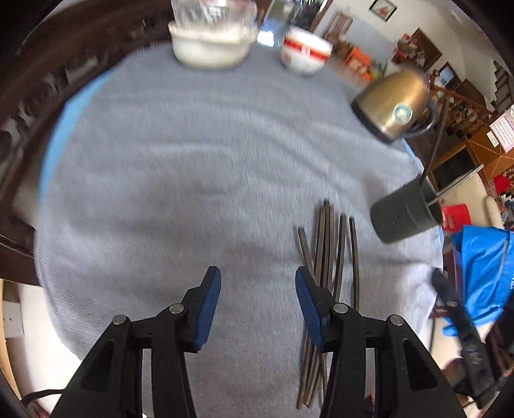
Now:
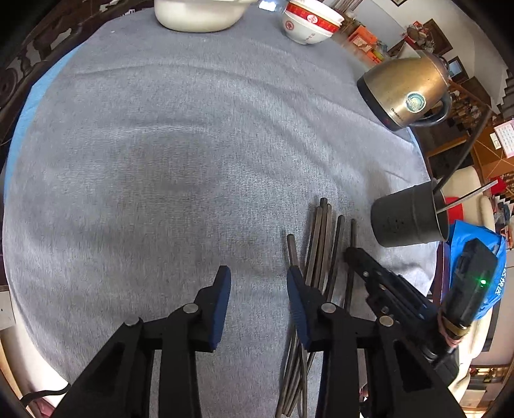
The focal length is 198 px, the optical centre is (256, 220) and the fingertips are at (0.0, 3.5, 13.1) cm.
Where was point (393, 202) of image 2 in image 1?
[388, 202]
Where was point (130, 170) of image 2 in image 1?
[168, 178]
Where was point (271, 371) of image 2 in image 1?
[291, 355]
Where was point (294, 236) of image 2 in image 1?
[304, 230]
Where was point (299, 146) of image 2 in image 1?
[303, 161]
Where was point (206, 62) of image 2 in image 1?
[222, 95]
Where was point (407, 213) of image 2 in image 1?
[400, 207]
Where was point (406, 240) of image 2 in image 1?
[404, 232]
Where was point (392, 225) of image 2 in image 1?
[388, 220]
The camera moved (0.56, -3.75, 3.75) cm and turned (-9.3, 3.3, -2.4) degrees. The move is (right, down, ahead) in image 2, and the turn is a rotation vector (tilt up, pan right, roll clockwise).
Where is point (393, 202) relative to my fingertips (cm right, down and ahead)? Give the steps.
Same point in image 1: (388, 202)
Lens distortion: large, but it has little effect on this depth
With the camera's turn undone = (388, 202) rotated by (9.3, -3.3, 2.4) degrees = (376, 175)
Parallax in y = 175 - 202 = -27 px
Pixels from centre = 175 - 220 = -45 px
Depth = (focal length × move down - pixels from centre × move ahead) / parallax = (198 × (-3.75) - (-45) × 3.75) / (-27) = (-742.5 - (-168.75)) / (-27) = -573.75 / (-27) = 21.2 cm
Right of the camera ≈ 17.8 cm
Down from the camera ≈ -2.4 cm
Offset = (right, down, depth) - fingertips = (17.8, -2.4, 21.2) - (0.0, 3.5, 13.1) = (17.8, -5.9, 8.1) cm
Between the fingers? no
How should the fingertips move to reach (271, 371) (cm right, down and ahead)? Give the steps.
Same point in image 1: (291, 355)
Lens distortion: too large to triangulate
Depth ≈ 15.3 cm
Right of the camera ≈ 1.5 cm
Down from the camera ≈ 14.9 cm
Offset = (right, down, depth) - fingertips = (1.5, 14.9, 15.3) - (0.0, 3.5, 13.1) = (1.5, 11.4, 2.2) cm
Between the fingers? no
